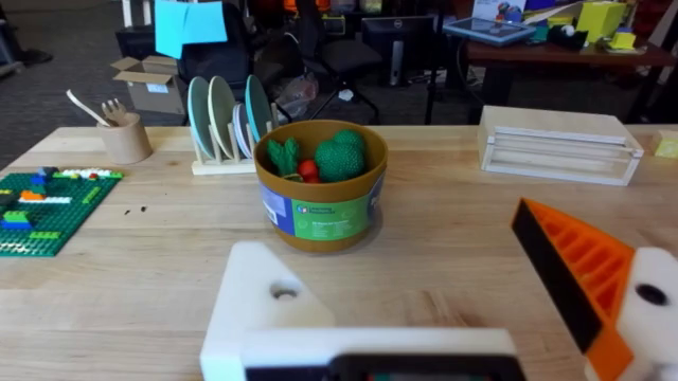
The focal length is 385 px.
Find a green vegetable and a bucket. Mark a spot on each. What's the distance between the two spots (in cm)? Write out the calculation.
Green vegetable: at (341, 157), depth ≈ 40.7 cm
Bucket: at (317, 216), depth ≈ 37.2 cm
Offset across the image ≈ 6.5 cm
Depth offset = 40.7 - 37.2 = 3.5 cm
Total distance = √(offset across the image² + depth offset²) = √(6.5² + 3.5²) = 7.4 cm
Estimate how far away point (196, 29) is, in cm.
170.6
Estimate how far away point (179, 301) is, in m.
0.367
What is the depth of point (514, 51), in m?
1.370
